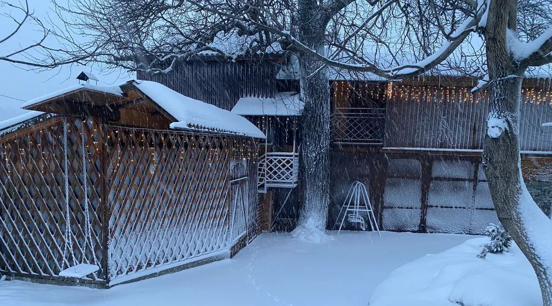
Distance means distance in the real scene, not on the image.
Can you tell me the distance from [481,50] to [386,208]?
13.0ft

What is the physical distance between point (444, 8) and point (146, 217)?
467cm

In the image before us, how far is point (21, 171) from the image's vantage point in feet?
12.2

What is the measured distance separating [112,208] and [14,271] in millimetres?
1685

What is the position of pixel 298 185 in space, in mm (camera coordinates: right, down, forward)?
(544, 780, 6945)

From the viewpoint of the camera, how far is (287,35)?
10.7 ft

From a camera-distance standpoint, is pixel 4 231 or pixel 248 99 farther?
pixel 248 99

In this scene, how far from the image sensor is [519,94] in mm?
2521

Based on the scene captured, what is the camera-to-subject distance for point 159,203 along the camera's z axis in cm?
408

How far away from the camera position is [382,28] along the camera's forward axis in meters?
4.41

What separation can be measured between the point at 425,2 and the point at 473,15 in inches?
37.4

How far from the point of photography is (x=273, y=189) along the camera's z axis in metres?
6.87

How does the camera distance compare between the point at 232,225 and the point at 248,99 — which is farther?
the point at 248,99

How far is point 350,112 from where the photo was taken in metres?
6.56

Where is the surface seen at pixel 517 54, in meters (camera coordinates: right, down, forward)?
(2.11, -0.87, 2.50)

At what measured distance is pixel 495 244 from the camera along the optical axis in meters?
3.61

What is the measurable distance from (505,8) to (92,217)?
4.88 metres

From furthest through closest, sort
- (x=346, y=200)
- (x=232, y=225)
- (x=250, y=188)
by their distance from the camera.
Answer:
(x=346, y=200) → (x=250, y=188) → (x=232, y=225)

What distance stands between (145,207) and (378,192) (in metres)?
5.40

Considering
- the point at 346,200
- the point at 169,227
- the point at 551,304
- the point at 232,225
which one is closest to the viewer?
the point at 551,304

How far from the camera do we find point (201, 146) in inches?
183

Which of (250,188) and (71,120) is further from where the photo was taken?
(250,188)

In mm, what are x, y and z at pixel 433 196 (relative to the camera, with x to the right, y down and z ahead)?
(3914, 1081, 7117)
